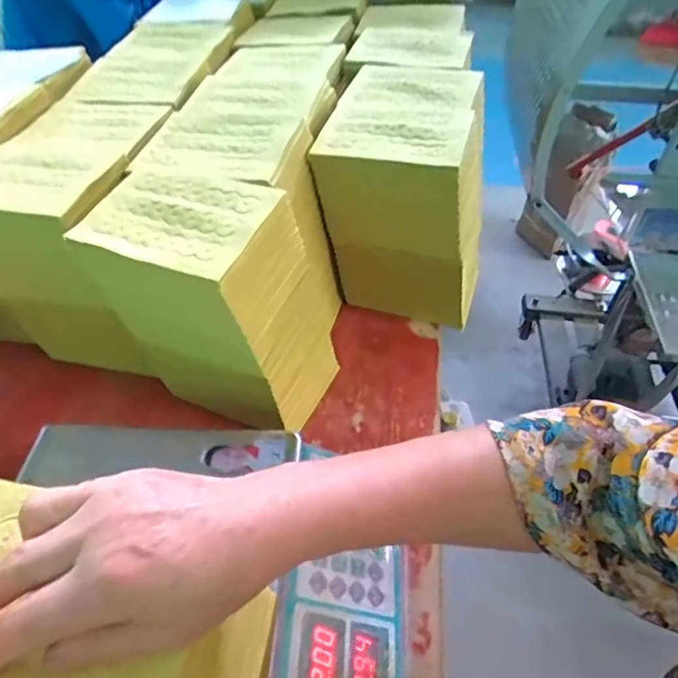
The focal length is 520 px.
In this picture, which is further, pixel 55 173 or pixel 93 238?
pixel 55 173

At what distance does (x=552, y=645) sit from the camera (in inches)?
42.64

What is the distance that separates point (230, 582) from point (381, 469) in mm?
99

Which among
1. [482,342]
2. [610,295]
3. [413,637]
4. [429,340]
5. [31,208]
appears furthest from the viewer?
[482,342]

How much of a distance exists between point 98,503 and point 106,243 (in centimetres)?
25.5

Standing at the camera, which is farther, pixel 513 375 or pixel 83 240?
pixel 513 375

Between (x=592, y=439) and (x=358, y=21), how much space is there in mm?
734

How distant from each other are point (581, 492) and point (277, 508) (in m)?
0.182

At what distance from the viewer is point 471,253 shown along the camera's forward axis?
646 mm

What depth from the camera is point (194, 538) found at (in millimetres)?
241

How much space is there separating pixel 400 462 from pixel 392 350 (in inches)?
13.40

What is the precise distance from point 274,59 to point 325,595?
2.117ft

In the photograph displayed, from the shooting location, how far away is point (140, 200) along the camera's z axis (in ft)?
1.524

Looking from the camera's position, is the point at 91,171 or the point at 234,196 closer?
the point at 234,196

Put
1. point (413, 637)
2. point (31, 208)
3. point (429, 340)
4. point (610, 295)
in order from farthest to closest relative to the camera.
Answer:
point (610, 295) > point (429, 340) > point (31, 208) > point (413, 637)

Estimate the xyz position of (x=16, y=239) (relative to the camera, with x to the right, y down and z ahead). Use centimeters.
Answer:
(-31.0, -9.6, 49.5)

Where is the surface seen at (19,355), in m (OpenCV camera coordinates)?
(-0.395, 0.021, 0.638)

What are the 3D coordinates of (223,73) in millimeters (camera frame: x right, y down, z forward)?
(-150, -343, 665)

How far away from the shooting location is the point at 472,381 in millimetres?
1624

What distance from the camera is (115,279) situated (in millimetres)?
457

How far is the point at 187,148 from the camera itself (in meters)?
0.531

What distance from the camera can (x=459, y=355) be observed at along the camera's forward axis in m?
1.743

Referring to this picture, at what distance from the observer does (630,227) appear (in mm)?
1325
